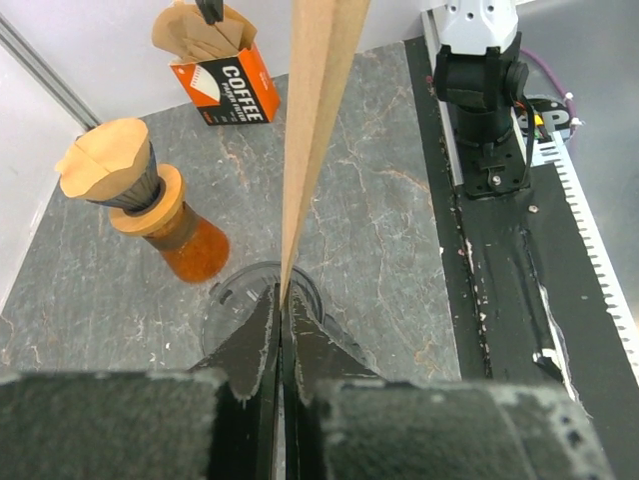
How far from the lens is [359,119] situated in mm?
665

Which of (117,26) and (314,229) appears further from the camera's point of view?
(117,26)

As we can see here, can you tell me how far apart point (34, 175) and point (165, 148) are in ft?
0.890

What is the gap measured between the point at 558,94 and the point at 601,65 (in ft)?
0.221

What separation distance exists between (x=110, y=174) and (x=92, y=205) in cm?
40.7

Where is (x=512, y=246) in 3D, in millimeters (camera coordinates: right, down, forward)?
(209, 7, 485)

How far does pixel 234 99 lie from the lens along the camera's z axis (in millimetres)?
699

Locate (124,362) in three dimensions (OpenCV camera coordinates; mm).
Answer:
(-261, 164, 556)

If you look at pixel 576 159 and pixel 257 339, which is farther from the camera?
pixel 576 159

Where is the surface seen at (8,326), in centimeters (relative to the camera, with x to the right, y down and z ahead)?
(-50.5, 14.0, 65.8)

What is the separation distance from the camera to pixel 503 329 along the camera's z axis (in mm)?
443

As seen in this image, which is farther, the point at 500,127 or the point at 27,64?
the point at 27,64

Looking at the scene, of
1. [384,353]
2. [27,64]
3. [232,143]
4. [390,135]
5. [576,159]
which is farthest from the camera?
[27,64]

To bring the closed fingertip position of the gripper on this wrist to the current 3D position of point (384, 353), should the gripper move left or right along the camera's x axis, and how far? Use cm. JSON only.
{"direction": "right", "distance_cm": 8.2}

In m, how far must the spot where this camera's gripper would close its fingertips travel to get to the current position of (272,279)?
0.215

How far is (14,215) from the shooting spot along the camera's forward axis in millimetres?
740

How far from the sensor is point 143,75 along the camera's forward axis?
2.789 feet

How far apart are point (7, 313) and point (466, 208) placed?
0.726 meters

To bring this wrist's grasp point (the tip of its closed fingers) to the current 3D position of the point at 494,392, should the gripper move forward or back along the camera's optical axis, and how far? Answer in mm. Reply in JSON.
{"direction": "back", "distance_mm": 114}

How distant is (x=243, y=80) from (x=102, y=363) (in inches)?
18.18

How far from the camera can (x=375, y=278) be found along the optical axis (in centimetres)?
51.5

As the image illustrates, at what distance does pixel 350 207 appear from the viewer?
582 millimetres

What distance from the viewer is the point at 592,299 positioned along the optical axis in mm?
432

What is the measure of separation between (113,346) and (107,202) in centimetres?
23.6

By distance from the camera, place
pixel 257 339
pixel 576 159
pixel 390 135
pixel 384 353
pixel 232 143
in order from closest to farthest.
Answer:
pixel 257 339 → pixel 384 353 → pixel 576 159 → pixel 390 135 → pixel 232 143

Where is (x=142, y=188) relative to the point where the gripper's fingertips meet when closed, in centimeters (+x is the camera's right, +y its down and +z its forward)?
(-18.0, -7.5, 30.6)

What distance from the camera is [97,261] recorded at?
675 mm
